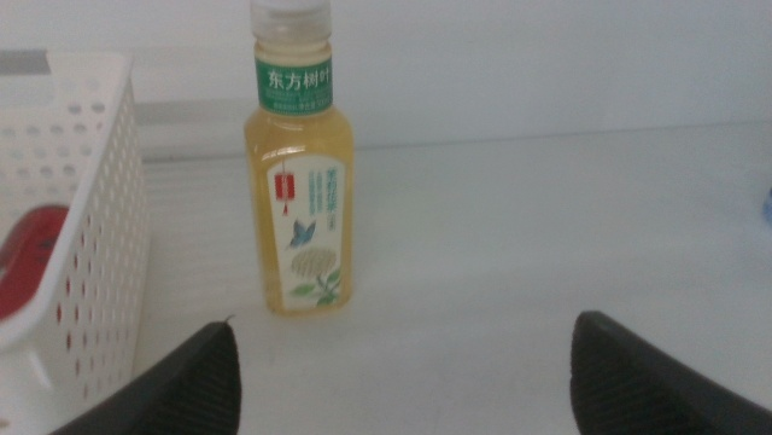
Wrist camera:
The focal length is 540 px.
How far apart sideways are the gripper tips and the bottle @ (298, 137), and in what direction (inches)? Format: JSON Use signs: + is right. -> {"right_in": -2.0}
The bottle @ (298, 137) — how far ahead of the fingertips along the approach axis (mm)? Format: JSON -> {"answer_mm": 191}
